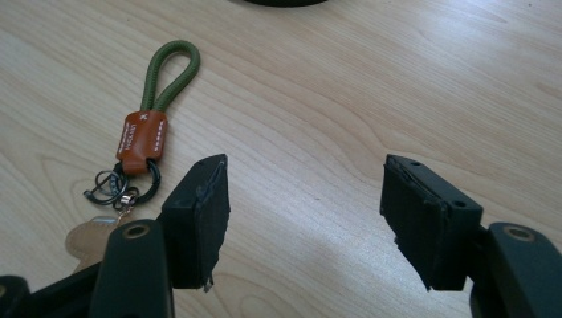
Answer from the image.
How far away from the viewer does the point at x=379, y=281 sit?
approximately 0.150 meters

How far is the point at x=419, y=47 from me, looking through this camera?
approximately 0.218 meters

closest to cam between the point at x=444, y=13 and the point at x=138, y=145?
the point at x=138, y=145

Judging from the image, how far is the point at x=467, y=259 from the point at x=444, y=13?
approximately 0.235 meters

What depth does the camera see the point at x=259, y=281 at?
approximately 0.149 meters

Camera distance of the point at x=467, y=259?
approximately 0.069 meters

